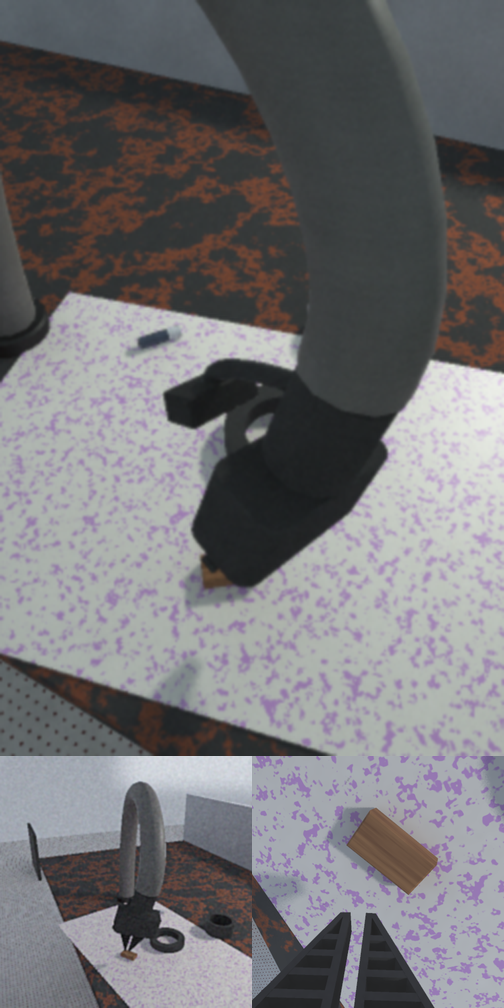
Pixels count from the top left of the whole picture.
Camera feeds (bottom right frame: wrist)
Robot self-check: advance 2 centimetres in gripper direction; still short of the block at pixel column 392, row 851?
yep
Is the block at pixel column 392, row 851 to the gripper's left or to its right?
right
